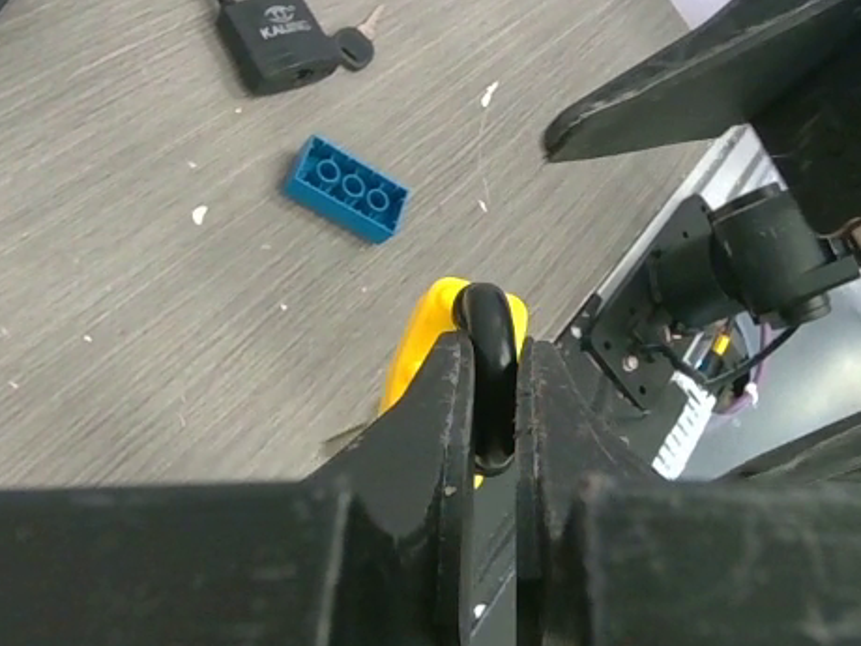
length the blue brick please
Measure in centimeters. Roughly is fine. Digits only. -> 7
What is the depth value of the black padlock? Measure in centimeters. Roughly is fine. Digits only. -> 45
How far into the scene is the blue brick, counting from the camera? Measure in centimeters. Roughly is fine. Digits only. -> 46
